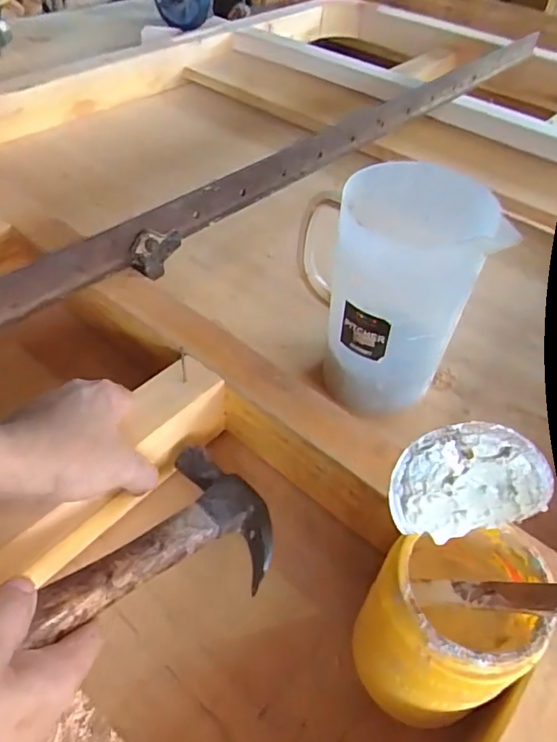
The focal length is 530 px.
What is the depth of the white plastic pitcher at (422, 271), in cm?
50.6
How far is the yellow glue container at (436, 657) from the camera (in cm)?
34.7
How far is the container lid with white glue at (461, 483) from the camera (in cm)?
29.7
